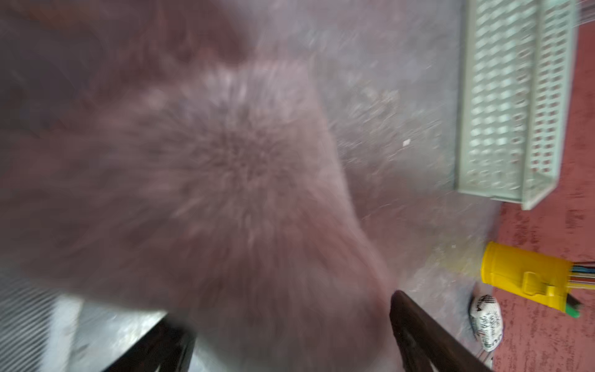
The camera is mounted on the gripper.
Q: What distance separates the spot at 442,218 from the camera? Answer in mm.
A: about 330mm
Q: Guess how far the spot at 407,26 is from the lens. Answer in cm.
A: about 23.6cm
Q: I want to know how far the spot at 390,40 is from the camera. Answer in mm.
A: about 222mm
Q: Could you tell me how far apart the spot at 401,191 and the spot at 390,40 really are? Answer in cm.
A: about 15.9cm
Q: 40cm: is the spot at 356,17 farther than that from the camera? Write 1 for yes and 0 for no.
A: 0
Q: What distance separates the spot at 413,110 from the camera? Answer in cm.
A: about 25.8cm
